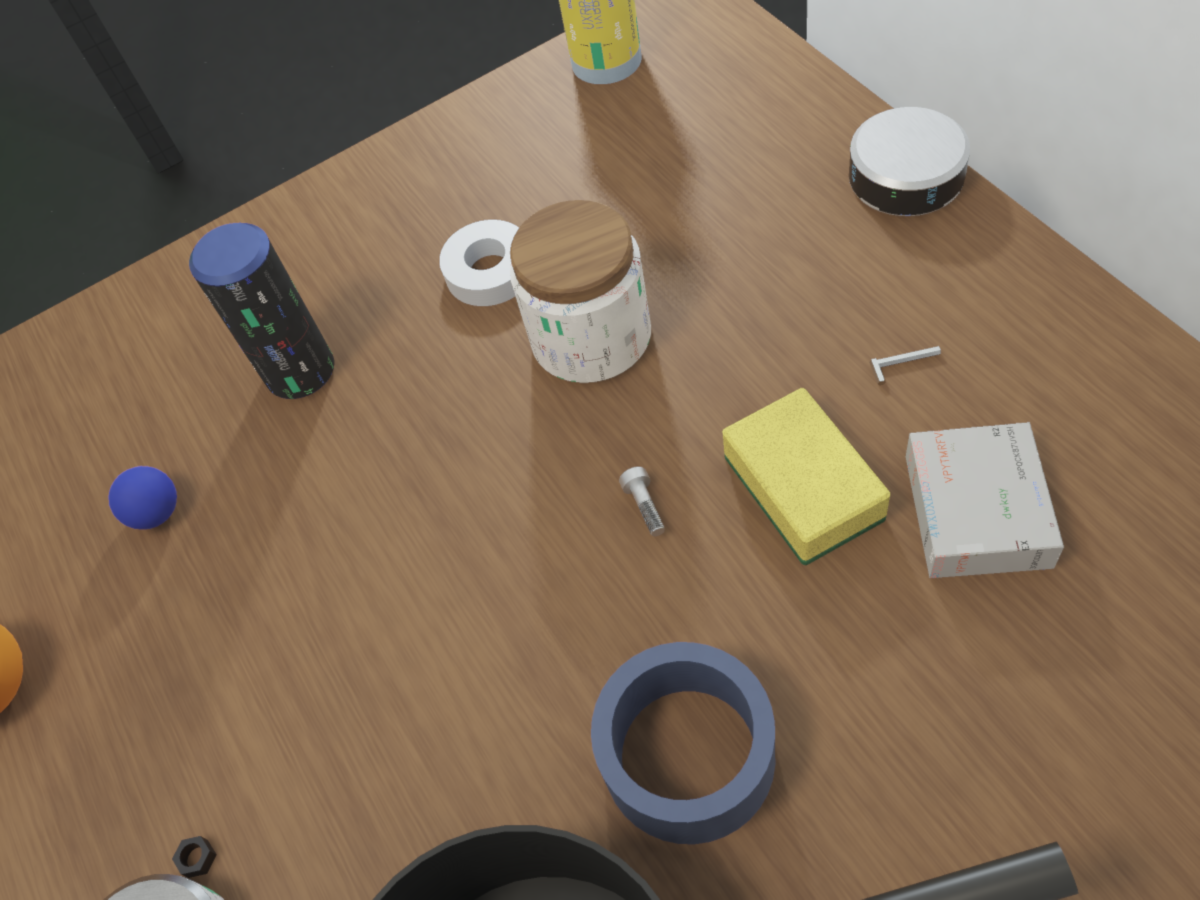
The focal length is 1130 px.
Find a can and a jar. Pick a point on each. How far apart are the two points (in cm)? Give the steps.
Can: at (908, 161), depth ≈ 81.3 cm
Jar: at (580, 290), depth ≈ 70.7 cm
Offset in the image plane ≈ 25.9 cm
Depth offset = 81.3 - 70.7 = 10.6 cm
Straight-line distance = sqrt(offset in the image plane^2 + depth offset^2) = sqrt(25.9^2 + 10.6^2) = 28.0 cm
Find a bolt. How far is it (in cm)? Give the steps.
Location: (638, 488)
Edges: (629, 469), (661, 533)
Size in pixels = sqrt((661 - 629)^2 + (533 - 469)^2) = 72 px
Real size ≈ 4.8 cm
Depth = focal length * real size / size in pixels = 1130 * 4.8 / 72 = 75.3 cm
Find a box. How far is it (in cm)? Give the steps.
Location: (982, 501)
Edges: (978, 427), (991, 572)
Size in pixels = sqrt((991 - 978)^2 + (572 - 427)^2) = 146 px
Real size ≈ 9.1 cm
Depth = focal length * real size / size in pixels = 1130 * 9.1 / 146 = 70.4 cm
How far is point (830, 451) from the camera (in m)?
0.695
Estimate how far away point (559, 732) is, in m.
0.658
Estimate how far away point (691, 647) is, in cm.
62.4
